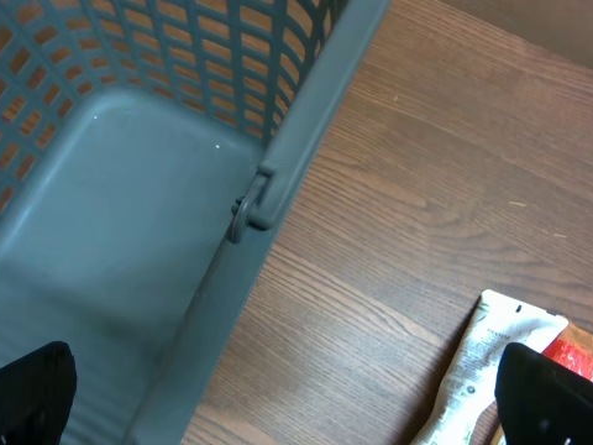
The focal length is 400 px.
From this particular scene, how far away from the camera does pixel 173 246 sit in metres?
0.387

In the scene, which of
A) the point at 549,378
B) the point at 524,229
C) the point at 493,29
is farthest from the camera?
the point at 493,29

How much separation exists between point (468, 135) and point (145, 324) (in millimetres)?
401

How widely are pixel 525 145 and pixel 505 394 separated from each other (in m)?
0.450

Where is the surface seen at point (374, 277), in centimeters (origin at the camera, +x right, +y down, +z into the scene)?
(8.0, 5.6, 41.4)

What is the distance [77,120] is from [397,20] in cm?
39.5

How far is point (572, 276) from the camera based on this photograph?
0.425 metres

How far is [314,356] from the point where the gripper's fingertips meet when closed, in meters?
0.312

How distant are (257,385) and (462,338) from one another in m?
0.201

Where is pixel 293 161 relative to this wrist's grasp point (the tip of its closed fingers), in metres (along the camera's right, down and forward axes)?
(0.003, -0.056, 0.048)

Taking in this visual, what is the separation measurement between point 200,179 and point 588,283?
0.415 metres

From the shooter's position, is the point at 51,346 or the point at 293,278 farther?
the point at 293,278

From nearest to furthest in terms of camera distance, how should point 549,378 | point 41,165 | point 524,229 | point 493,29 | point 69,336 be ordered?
point 549,378 < point 69,336 < point 41,165 < point 524,229 < point 493,29

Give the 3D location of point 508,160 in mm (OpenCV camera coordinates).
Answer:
(238, -70, 459)

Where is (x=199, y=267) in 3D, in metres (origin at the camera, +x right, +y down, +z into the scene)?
(-0.094, 0.043, 0.383)

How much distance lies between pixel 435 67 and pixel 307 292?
1.023 ft

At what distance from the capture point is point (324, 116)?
149 mm

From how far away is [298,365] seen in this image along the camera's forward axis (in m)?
0.388

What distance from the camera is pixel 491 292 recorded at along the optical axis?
40.7cm

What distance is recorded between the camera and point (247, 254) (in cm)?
13.9

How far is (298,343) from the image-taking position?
39.3cm

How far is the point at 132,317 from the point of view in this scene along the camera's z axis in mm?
367

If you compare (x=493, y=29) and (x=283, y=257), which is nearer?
(x=283, y=257)

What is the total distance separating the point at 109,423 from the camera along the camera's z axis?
343mm

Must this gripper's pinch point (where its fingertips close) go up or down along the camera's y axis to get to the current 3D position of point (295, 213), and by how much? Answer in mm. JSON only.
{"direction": "up", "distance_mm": 44}

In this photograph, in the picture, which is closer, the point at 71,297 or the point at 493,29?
the point at 71,297

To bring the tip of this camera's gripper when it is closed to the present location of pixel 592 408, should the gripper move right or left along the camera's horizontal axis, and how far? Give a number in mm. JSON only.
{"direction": "right", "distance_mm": 53}
